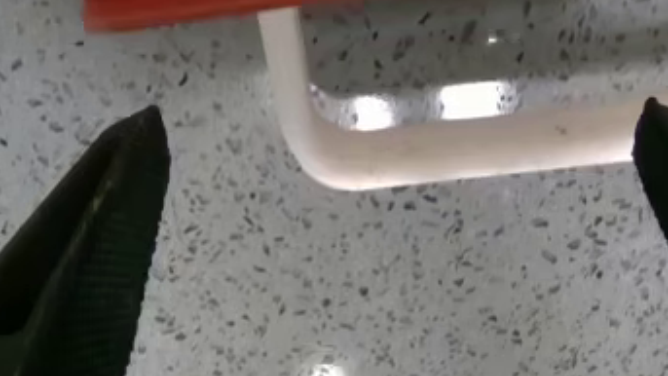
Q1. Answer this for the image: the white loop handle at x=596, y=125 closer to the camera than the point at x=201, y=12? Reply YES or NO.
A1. NO

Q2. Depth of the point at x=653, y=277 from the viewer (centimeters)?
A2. 19 centimeters, roughly.

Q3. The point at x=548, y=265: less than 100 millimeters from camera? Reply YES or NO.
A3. NO

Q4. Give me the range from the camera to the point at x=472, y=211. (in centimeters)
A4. 18 centimeters or so.

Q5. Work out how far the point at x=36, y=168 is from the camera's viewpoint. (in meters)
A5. The depth is 0.17 meters.

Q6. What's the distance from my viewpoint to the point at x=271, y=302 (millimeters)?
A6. I'd estimate 199 millimeters.

